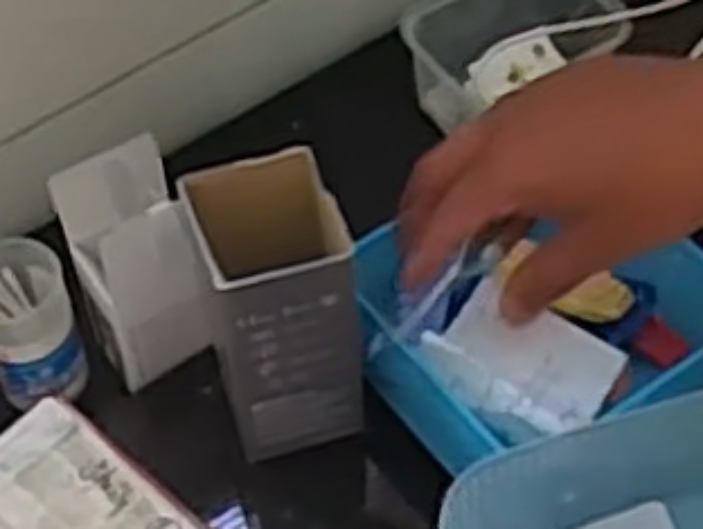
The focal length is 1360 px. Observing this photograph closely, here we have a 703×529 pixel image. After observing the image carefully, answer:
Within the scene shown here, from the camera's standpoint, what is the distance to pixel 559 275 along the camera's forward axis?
54.9 centimetres

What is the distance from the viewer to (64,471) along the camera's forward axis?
592 millimetres

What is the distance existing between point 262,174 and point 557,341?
0.514 ft

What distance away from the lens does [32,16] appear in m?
0.752

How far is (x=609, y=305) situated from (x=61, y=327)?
9.76 inches

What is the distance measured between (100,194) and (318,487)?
16.2cm

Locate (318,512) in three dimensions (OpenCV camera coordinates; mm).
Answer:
(-14, 109, 595)

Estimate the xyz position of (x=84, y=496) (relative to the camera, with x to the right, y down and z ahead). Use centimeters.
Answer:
(-11.6, 10.1, 58.5)

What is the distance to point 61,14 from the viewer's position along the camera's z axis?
2.486ft

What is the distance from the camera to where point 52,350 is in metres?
0.616

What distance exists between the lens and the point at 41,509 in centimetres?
58.2

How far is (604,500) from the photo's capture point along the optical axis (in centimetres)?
57.2

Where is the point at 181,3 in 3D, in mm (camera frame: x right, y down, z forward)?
(-98, -150, 780)

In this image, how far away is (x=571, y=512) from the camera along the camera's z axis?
1.838ft

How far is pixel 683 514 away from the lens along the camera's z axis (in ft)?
1.978

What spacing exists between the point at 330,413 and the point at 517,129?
0.153 meters

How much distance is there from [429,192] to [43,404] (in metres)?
0.206

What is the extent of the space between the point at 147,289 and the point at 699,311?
241 mm
